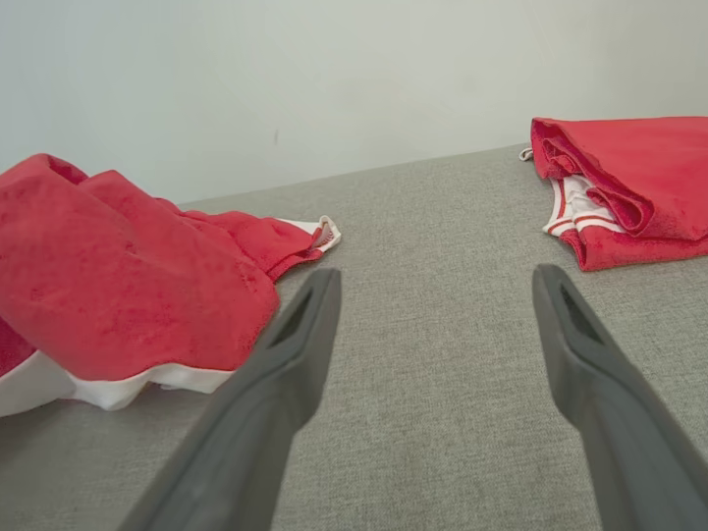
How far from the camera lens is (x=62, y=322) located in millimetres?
213

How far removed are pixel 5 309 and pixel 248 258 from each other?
0.408ft

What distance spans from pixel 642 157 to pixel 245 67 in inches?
18.81

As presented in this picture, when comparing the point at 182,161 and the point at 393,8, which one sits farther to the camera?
the point at 182,161

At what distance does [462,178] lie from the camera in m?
0.39

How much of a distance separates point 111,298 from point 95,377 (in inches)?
1.27

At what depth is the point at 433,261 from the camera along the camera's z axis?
290 mm

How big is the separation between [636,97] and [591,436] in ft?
2.08

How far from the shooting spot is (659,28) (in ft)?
1.70

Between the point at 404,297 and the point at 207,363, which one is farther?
the point at 404,297

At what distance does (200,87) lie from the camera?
625 mm

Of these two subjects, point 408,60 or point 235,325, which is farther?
point 408,60

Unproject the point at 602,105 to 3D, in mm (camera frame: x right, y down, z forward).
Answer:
(318, -210, 571)

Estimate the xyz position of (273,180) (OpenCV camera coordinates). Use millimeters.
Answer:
(-103, -115, 676)

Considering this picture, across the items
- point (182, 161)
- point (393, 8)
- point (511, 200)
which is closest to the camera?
point (511, 200)

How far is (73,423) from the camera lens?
258 mm

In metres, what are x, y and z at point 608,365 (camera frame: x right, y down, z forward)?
(0.043, 0.017, 0.075)

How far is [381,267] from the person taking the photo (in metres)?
0.30

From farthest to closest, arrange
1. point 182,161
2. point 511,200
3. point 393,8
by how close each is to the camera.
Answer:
1. point 182,161
2. point 393,8
3. point 511,200

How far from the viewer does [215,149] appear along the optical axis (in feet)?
2.18

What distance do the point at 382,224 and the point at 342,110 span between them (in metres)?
0.32

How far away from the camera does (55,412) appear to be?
0.27m

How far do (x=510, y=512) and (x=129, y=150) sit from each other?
656 mm
